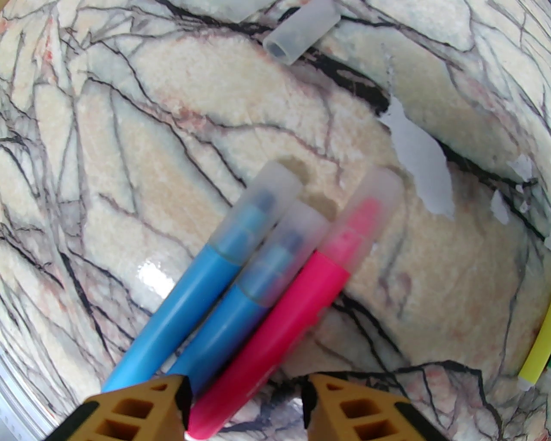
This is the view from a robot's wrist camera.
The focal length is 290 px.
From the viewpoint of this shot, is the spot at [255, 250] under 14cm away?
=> Yes.
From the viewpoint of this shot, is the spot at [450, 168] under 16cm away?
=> Yes.
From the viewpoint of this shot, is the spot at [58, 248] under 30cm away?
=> Yes.
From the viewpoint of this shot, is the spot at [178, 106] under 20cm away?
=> Yes.
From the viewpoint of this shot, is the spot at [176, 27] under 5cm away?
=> No.
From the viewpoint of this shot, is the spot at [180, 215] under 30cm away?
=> Yes.
